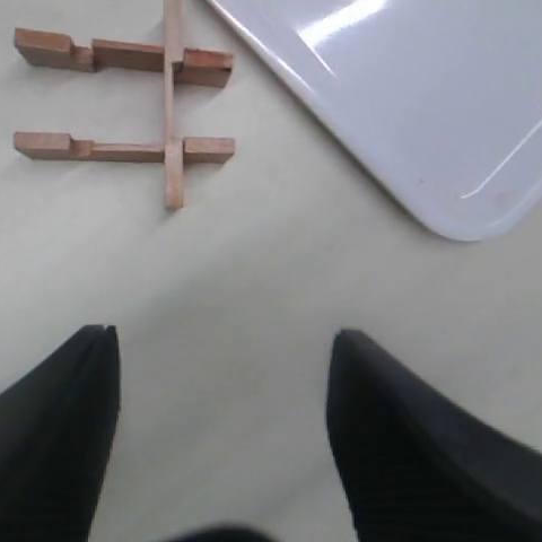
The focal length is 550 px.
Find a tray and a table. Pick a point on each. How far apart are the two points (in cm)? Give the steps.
Tray: pixel (413, 102), depth: about 22.8 cm
Table: pixel (211, 260), depth: about 22.1 cm
Offset in the image plane: about 10.4 cm
Depth offset = 22.8 - 22.1 = 0.7 cm
Straight-line distance = sqrt(offset in the image plane^2 + depth offset^2) = sqrt(10.4^2 + 0.7^2) = 10.4 cm
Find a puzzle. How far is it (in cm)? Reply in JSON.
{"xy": [167, 107], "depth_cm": 19.9}
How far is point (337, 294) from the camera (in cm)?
22.7
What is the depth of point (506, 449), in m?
0.072
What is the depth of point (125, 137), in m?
0.215
